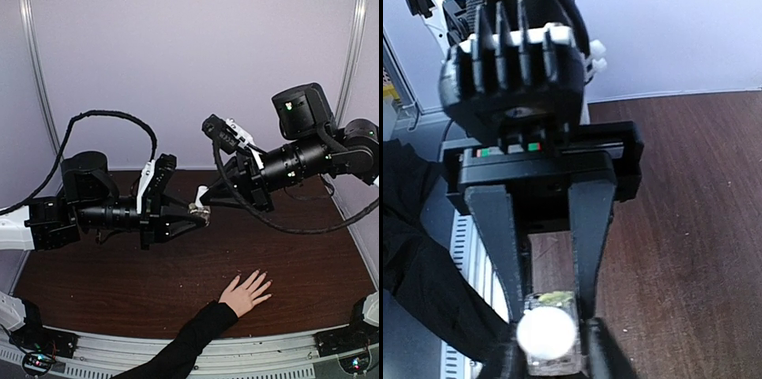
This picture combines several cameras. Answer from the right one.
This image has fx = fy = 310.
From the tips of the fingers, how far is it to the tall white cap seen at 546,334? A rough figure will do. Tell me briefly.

The tall white cap seen at 546,334 sits 0.02 m from the gripper's fingertips.

